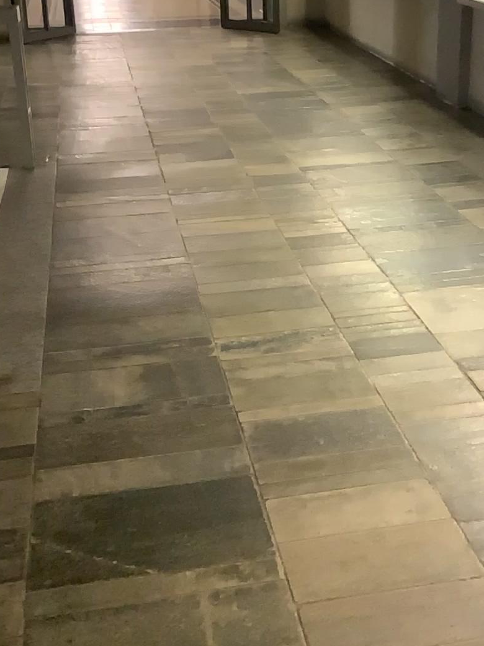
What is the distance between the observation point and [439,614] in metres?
2.20

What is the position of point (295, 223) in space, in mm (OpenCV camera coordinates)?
(247, -462, 4568)

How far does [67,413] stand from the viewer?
3069 mm

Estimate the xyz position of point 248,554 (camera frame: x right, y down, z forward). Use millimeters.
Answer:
(18, 544, 2420)

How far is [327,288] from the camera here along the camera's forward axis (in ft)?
12.7

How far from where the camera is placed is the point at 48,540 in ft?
8.18

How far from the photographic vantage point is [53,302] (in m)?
3.86

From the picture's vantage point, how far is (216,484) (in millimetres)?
2698

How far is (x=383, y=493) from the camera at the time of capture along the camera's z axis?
2.62 meters

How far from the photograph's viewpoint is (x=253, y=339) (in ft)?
11.5

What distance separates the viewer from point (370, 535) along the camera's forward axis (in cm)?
246

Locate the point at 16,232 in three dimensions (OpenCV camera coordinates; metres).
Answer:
(-1.05, -0.42, 4.62)
